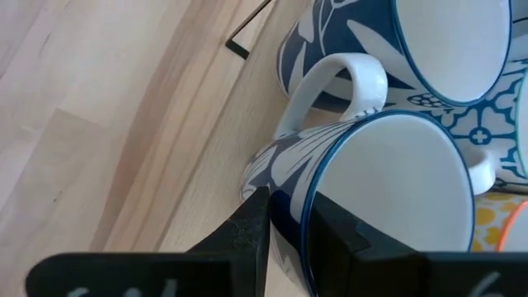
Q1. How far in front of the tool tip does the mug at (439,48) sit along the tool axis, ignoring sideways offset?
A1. 2 in

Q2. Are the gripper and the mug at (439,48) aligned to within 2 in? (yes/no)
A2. No

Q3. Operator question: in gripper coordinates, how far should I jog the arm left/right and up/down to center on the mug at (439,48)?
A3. Right 3 in, up 2 in

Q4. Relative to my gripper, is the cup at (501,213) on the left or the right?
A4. Right

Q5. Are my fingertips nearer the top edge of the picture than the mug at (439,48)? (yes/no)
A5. No

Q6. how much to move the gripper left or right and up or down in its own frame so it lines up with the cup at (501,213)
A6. Right 5 in, down 1 in

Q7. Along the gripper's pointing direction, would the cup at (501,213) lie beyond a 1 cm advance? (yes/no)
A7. Yes

